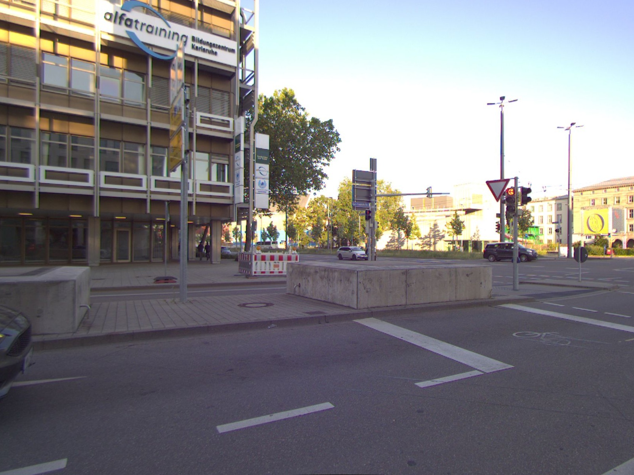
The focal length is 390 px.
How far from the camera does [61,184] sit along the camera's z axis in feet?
71.3

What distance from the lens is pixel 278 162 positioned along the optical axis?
118ft

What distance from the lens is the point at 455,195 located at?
256 ft

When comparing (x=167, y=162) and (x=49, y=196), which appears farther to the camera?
(x=49, y=196)

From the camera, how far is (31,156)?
21527 mm

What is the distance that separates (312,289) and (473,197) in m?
73.8

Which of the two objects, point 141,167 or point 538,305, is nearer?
point 538,305

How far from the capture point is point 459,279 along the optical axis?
887cm

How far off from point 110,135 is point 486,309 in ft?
73.5

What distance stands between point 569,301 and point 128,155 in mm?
27856

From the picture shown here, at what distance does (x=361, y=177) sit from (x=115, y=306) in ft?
71.6

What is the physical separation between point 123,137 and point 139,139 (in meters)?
0.81

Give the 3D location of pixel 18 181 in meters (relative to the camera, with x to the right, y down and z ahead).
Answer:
(-14.47, -2.60, 20.02)

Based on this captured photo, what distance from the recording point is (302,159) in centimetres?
3396

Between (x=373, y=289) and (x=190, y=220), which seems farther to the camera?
(x=190, y=220)

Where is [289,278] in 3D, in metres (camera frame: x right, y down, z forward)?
(-0.73, 1.07, 10.54)

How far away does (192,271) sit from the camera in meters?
20.0

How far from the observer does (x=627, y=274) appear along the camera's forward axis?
1660cm

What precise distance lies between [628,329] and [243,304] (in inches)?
277

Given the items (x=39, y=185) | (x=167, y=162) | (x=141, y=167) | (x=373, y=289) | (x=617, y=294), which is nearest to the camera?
(x=373, y=289)

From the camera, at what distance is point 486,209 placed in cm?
7728

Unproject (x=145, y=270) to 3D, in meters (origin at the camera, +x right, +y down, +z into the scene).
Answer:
(-8.92, 1.68, 21.04)

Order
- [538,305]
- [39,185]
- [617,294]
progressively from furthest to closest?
[39,185] → [617,294] → [538,305]
